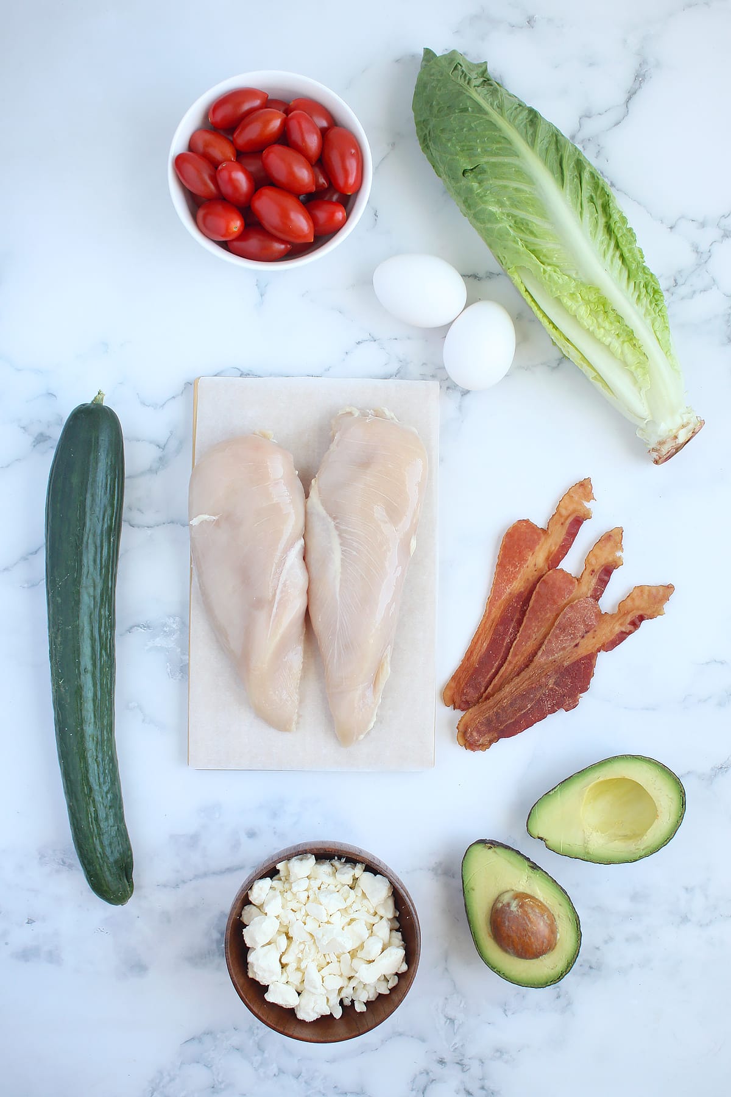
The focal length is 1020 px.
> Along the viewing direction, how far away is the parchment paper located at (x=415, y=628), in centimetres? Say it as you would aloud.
sixty-five centimetres
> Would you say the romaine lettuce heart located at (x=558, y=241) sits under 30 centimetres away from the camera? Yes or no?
no
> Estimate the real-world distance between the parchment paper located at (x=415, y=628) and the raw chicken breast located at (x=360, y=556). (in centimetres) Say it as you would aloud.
seven centimetres
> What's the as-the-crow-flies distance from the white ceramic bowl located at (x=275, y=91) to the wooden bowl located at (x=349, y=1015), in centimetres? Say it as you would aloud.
fifty-six centimetres
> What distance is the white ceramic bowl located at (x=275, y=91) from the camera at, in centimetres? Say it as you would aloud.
sixty-two centimetres
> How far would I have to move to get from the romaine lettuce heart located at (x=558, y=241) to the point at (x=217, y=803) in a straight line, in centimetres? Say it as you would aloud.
forty-one centimetres
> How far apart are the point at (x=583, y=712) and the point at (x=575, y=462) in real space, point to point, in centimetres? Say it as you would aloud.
sixteen centimetres
